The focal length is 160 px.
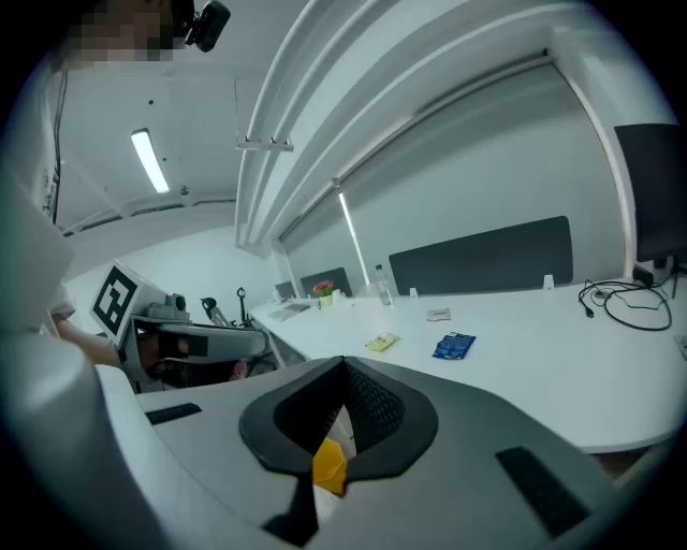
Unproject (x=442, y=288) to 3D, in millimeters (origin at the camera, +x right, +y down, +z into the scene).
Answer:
(457, 49, 682)

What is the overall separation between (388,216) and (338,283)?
0.620 meters

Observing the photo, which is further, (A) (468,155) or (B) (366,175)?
(B) (366,175)

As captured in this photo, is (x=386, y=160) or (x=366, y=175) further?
(x=366, y=175)

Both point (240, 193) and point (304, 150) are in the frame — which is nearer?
point (304, 150)

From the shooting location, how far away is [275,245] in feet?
8.990

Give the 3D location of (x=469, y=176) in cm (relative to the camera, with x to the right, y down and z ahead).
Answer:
(65.9, -53.0, 64.4)

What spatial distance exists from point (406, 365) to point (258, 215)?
2846 mm

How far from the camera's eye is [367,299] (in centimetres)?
107.2

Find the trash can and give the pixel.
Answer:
[329,467]

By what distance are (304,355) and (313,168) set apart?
141.2 centimetres

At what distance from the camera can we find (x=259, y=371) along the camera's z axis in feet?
6.156

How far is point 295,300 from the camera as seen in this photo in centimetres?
200.2

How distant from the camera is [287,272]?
2.812 meters

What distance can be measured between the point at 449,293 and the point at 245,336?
2.563 ft

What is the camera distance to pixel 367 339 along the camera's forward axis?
0.567 m

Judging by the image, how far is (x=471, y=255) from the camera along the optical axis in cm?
55.0

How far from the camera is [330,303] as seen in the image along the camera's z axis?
3.975 ft
